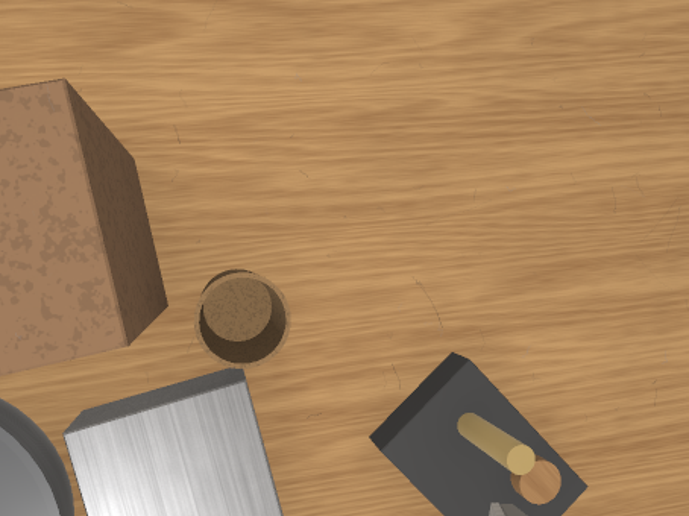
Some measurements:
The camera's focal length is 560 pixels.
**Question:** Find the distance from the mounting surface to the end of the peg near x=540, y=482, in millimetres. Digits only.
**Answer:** 9

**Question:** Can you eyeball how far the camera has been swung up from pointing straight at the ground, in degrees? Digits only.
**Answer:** 13

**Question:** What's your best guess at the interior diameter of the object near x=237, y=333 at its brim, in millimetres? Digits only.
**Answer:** 35

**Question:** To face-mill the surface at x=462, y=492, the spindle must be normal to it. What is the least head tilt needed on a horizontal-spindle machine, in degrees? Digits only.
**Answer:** 90

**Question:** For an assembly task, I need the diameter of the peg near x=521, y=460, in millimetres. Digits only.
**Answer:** 13

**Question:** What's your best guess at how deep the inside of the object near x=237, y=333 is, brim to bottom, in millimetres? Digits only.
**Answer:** 59

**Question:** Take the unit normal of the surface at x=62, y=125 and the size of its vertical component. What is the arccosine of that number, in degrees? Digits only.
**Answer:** 1

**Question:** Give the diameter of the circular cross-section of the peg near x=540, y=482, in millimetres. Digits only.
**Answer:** 22

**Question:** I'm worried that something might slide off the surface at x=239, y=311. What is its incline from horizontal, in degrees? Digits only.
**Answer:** 0

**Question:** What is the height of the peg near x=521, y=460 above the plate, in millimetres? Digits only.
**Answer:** 49

